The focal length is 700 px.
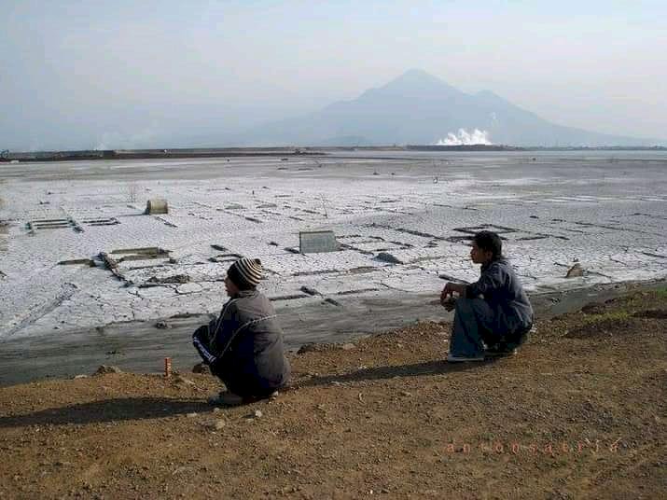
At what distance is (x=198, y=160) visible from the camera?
6431cm

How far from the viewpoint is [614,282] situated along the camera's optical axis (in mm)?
11211

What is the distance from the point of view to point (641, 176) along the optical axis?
40.0 m

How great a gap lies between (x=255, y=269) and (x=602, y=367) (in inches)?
117

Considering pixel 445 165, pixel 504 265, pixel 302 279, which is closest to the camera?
pixel 504 265

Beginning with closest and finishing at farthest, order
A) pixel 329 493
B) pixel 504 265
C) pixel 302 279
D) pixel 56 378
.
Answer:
pixel 329 493 → pixel 504 265 → pixel 56 378 → pixel 302 279

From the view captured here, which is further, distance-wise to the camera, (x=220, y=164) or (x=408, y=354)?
(x=220, y=164)

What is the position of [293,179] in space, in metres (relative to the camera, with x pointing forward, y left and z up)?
(36.12, 2.07, 3.64)

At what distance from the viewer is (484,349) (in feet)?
20.0

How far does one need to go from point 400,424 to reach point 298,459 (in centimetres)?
83

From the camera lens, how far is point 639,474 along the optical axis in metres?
3.92

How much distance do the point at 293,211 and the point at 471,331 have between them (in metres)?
15.1

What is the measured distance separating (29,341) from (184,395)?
3637 mm

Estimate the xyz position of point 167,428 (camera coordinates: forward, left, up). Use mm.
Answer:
(4578, 1086, -1169)

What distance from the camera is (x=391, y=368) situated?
20.0ft

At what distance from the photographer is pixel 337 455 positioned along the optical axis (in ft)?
13.5

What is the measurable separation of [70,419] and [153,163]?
56.9 m

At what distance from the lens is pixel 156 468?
3.98 meters

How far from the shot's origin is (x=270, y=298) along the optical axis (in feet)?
33.5

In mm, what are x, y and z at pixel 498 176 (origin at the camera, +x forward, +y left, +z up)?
(38906, -9180, 4072)

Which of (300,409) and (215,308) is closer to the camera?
(300,409)

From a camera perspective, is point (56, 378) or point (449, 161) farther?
point (449, 161)

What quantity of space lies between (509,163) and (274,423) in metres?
57.0
